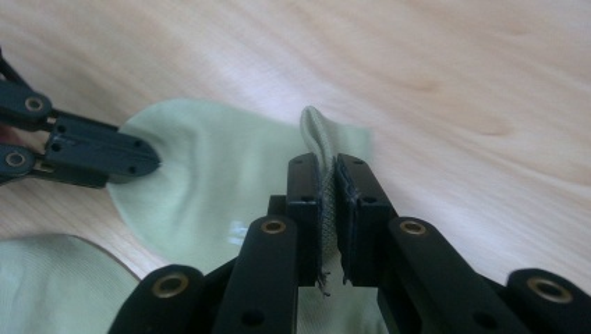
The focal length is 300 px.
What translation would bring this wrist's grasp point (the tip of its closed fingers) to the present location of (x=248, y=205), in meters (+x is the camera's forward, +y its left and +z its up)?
(0.021, 0.029, -0.010)

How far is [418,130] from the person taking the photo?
0.158 m

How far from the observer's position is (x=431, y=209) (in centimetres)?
14.5

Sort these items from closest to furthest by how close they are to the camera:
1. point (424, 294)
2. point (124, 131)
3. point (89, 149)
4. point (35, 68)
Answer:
point (424, 294), point (89, 149), point (124, 131), point (35, 68)

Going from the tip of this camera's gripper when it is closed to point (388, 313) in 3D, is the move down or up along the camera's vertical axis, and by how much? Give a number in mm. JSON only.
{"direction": "down", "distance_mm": 29}

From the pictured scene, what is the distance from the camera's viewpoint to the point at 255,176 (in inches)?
5.49

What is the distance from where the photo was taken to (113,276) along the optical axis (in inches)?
5.29

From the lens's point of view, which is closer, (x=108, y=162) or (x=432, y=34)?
(x=108, y=162)

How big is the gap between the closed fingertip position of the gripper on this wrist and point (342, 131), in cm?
5.1

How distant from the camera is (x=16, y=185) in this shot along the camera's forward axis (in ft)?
0.484

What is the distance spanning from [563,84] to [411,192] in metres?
0.110

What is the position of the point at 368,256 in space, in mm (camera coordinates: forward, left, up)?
(80, -19, -24)

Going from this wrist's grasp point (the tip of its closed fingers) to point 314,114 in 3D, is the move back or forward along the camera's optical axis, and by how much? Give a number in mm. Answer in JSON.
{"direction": "forward", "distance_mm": 30}

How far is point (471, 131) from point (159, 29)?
0.184 metres

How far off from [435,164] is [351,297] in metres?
0.080

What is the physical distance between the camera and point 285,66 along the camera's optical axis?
0.169 m

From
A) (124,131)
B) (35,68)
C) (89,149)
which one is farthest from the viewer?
(35,68)

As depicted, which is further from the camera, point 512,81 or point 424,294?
point 512,81

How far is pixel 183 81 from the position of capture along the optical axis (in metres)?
0.166

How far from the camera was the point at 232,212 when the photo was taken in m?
0.131

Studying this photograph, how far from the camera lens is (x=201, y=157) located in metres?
0.140

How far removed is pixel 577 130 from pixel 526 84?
34 millimetres

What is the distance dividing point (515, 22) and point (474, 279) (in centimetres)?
19.1

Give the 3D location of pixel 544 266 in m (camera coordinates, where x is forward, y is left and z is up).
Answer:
(0.137, -0.114, -0.046)

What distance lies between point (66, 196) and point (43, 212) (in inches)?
0.46

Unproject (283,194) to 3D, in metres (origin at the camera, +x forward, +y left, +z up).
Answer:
(0.136, 0.005, -0.012)

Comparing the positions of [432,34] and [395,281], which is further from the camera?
[432,34]
